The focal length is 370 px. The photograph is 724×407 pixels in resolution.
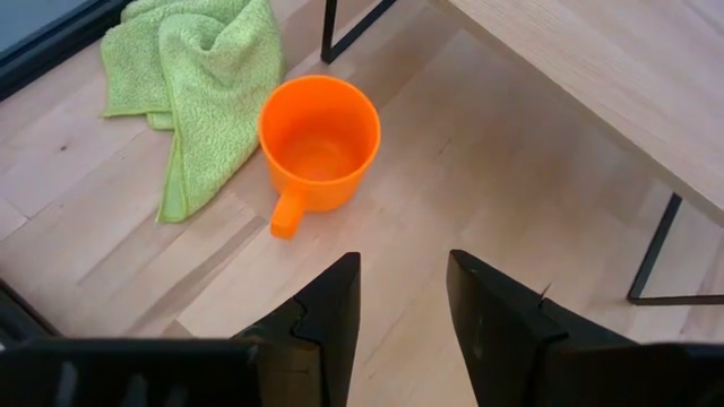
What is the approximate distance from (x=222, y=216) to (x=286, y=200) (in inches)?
3.74

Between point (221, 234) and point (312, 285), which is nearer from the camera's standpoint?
point (312, 285)

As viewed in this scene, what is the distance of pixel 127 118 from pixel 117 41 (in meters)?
0.07

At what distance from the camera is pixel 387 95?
0.38 m

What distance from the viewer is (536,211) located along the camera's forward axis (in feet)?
1.23

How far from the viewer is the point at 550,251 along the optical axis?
14.39 inches

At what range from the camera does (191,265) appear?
303mm

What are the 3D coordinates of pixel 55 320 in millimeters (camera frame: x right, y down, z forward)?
(-235, 86, 275)

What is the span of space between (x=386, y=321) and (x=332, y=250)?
78 millimetres

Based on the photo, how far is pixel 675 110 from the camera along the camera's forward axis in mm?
250

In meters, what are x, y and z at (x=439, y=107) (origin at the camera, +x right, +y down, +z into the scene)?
(0.079, -0.105, 0.388)

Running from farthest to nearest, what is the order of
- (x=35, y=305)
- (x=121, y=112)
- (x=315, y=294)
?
(x=121, y=112)
(x=35, y=305)
(x=315, y=294)

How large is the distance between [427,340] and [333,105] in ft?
0.71

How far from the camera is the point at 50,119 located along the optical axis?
1.032 feet

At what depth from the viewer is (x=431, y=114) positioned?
0.38m

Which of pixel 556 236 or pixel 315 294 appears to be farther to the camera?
pixel 556 236

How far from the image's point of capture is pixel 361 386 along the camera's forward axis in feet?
0.99

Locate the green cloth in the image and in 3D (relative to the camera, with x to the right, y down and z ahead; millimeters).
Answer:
(194,78), at (-149, -112, 316)
